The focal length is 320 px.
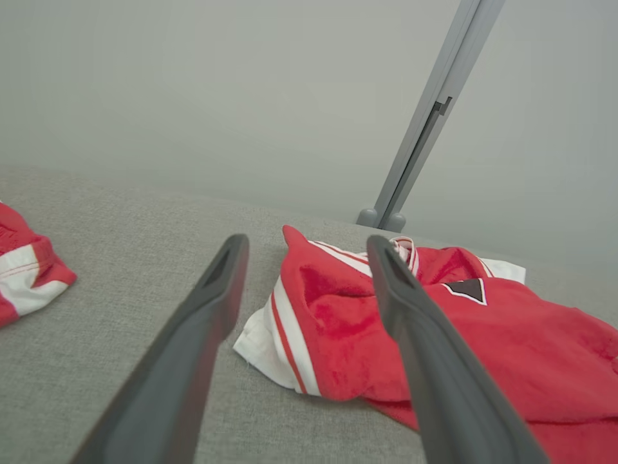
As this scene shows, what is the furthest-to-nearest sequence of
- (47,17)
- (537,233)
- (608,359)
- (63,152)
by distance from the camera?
1. (537,233)
2. (63,152)
3. (47,17)
4. (608,359)

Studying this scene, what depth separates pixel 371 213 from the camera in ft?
2.311

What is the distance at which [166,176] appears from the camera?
2.199ft

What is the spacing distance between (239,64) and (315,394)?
538mm

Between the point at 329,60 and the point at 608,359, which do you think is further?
the point at 329,60

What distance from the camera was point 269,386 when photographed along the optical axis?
0.662 feet

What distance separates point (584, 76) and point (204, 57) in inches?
26.78

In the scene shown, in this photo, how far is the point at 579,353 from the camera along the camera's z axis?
0.790ft

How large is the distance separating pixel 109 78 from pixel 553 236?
3.322ft

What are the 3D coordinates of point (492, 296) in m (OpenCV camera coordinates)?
(0.160, 0.056, 0.269)

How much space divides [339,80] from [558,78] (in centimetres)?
39.8

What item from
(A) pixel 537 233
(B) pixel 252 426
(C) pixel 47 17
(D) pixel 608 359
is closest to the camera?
(B) pixel 252 426

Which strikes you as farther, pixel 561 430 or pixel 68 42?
pixel 68 42

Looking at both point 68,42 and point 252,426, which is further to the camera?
point 68,42

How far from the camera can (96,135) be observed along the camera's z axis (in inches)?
24.44

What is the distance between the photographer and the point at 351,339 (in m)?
0.208

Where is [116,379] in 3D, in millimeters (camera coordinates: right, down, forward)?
(-114, 87, 186)

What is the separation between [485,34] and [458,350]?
624mm

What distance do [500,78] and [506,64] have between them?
23 millimetres

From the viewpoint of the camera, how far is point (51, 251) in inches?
8.83

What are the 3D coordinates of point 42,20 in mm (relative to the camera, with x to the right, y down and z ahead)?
(-450, -358, 502)

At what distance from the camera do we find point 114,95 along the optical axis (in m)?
0.574

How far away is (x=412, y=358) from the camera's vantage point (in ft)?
0.231
